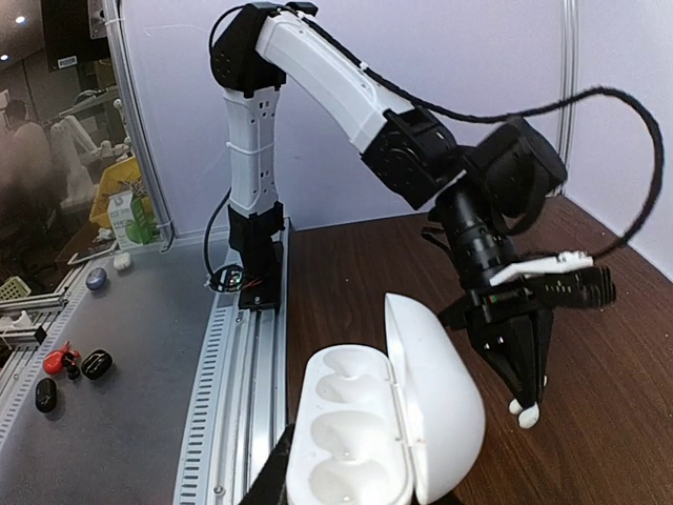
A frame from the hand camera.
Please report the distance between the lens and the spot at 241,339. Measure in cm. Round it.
50 cm
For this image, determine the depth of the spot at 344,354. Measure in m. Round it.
0.09 m
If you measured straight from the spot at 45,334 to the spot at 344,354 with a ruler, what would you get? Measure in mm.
738 mm
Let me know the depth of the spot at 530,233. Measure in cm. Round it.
67 cm
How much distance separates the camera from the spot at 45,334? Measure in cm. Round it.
52 cm
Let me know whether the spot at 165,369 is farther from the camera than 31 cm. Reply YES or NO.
YES
